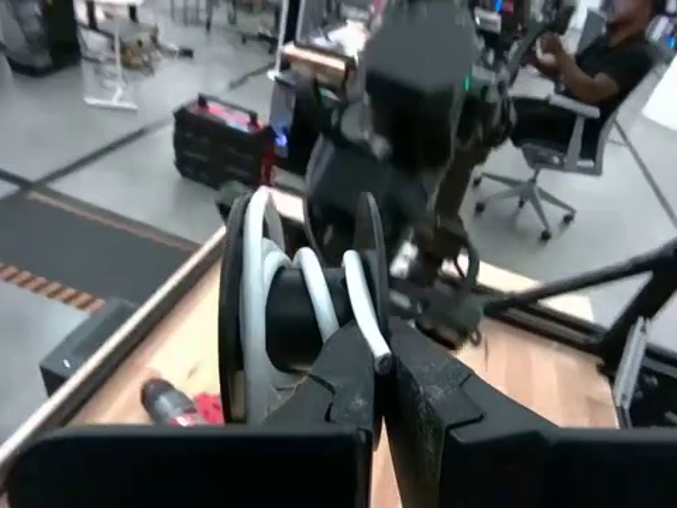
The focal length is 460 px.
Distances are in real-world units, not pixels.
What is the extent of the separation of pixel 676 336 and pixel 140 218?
265.7 centimetres

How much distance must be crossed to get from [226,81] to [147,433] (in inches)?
170.30

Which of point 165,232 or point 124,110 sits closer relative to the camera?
point 165,232

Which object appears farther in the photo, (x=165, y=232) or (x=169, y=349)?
(x=165, y=232)

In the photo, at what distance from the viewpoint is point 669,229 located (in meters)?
3.126

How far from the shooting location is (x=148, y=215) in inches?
88.38

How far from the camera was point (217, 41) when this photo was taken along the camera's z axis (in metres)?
4.755

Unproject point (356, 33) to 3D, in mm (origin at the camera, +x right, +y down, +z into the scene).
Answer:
(101, -1276, 2642)

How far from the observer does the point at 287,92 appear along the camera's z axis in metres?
2.599

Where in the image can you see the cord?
(258, 313)

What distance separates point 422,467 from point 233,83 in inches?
167.62

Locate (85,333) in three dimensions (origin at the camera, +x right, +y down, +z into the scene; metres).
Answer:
(-0.564, 0.178, 1.007)

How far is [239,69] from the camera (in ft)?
13.831

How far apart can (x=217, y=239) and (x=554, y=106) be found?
207.7 centimetres

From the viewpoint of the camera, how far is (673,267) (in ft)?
2.344

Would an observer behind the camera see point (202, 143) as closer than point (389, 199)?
No

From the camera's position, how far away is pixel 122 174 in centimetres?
250.1

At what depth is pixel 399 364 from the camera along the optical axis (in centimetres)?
8.3
